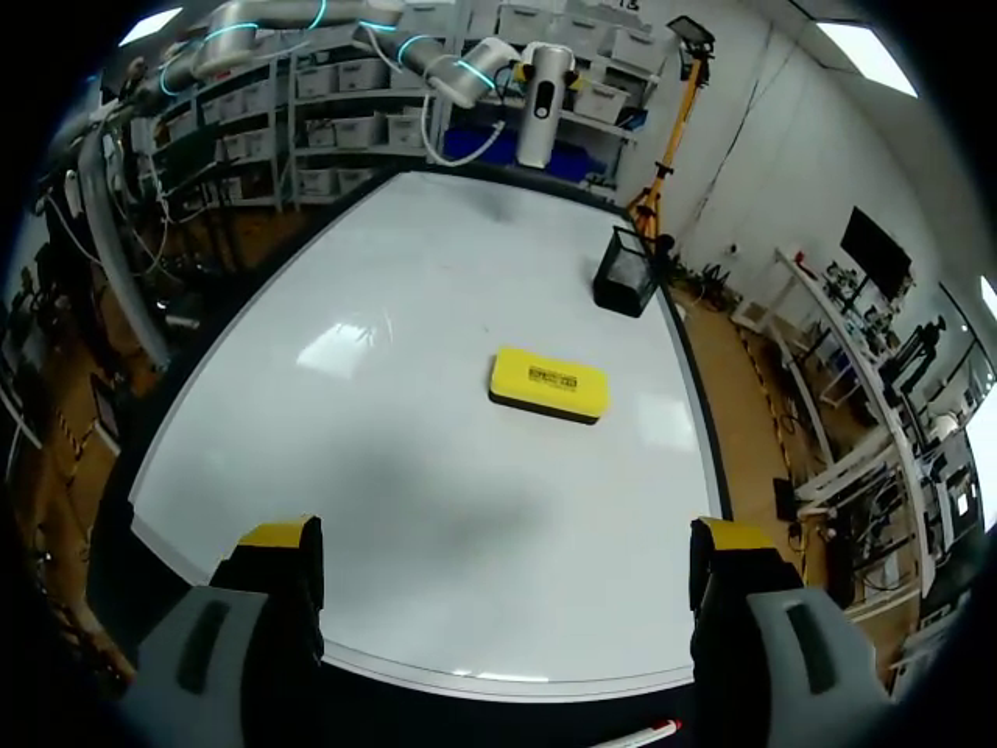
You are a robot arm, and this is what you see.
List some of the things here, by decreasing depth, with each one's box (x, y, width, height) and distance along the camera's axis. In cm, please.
- white storage bin: [298, 168, 42, 28], 183.2 cm
- white storage bin: [338, 168, 36, 27], 181.3 cm
- white storage bin: [386, 114, 38, 34], 154.4 cm
- white storage bin: [305, 120, 31, 28], 153.5 cm
- white storage bin: [333, 112, 52, 36], 150.8 cm
- black mesh pen holder: [592, 226, 67, 92], 40.2 cm
- yellow whiteboard eraser: [489, 348, 120, 76], 29.0 cm
- white workbench: [131, 173, 589, 528], 21.8 cm

